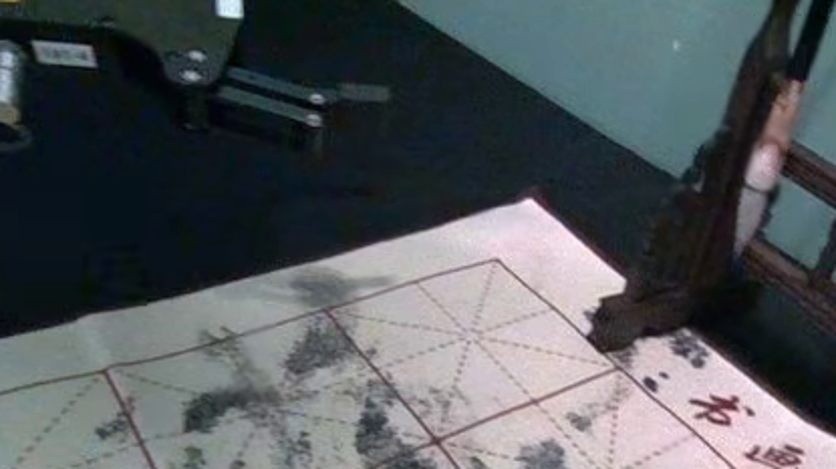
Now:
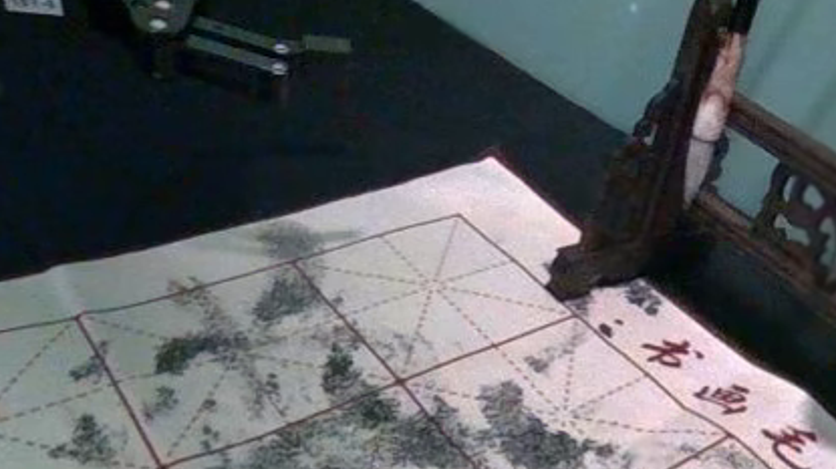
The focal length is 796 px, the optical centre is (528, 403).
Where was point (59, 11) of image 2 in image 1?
[91, 62]
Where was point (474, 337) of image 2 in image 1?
[513, 391]
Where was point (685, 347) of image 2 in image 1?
[735, 403]
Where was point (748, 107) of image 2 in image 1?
[806, 157]
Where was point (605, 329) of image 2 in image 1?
[649, 383]
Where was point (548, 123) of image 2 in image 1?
[588, 163]
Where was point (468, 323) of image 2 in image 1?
[507, 376]
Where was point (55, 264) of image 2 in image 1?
[85, 314]
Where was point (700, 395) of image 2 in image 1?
[751, 456]
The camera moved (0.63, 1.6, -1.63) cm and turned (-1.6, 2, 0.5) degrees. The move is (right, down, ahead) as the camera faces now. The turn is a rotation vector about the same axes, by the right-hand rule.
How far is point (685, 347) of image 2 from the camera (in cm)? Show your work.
Same point in image 1: (735, 403)
Lens distortion: small
With the camera's turn undone = (735, 403) rotated by (1.6, -2, -0.5) degrees = (706, 379)
Parallax in y = 379 - 347 = 32 px
Pixels from centre = 379 - 403 = -24 px
Depth = (focal length · move down - pixels from centre · move ahead) / parallax = (796 · 1.6 - (-24) · (-1.63)) / 32 = (1273.6 - 39.12) / 32 = 1234.48 / 32 = 38.6 cm
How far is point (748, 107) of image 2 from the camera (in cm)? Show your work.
Same point in image 1: (806, 157)
Lens distortion: small
With the camera's turn undone = (806, 157) rotated by (1.6, -2, -0.5) degrees = (775, 133)
Parallax in x = 775 - 748 = 27 px
Pixels from centre = 775 - 528 = 247 px
Depth = (focal length · move right - pixels from centre · move ahead) / parallax = (796 · 0.63 - 247 · (-1.63)) / 27 = (501.48 - (-402.61)) / 27 = 904.09 / 27 = 33.5 cm
